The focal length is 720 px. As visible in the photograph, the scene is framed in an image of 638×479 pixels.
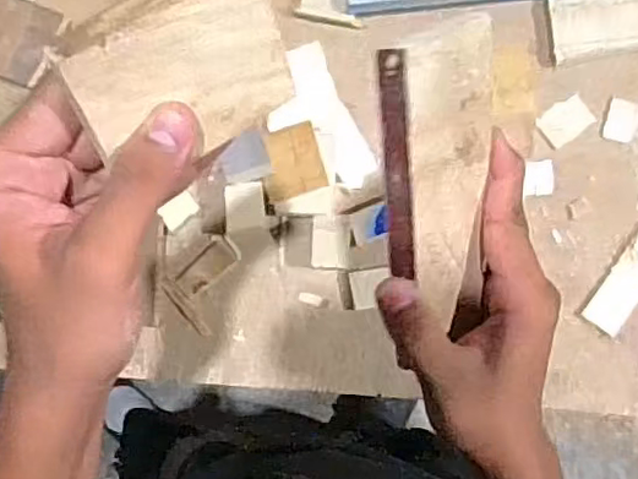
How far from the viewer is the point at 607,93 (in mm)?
755

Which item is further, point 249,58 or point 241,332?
point 241,332

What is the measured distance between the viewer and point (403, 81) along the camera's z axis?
293 mm

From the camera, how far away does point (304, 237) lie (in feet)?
2.426

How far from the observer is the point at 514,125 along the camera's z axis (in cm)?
74.8

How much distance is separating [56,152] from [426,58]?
145mm

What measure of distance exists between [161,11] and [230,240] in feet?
1.624

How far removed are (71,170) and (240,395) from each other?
4.032 ft

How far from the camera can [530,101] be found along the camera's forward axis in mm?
753

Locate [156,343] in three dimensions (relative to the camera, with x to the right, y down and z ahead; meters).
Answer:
(-0.166, 0.108, 0.717)

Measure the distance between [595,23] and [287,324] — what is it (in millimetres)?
419

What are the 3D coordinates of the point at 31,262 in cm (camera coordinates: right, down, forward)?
(-10.2, 0.9, 25.2)

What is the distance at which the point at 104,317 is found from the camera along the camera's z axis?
24.9 cm

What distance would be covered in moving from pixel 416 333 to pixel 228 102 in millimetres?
131

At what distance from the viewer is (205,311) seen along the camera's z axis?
729mm

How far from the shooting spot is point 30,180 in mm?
254

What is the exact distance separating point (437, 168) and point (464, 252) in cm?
5.4

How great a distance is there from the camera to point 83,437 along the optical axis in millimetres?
292

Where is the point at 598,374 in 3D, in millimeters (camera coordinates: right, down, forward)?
(276, 137, 716)
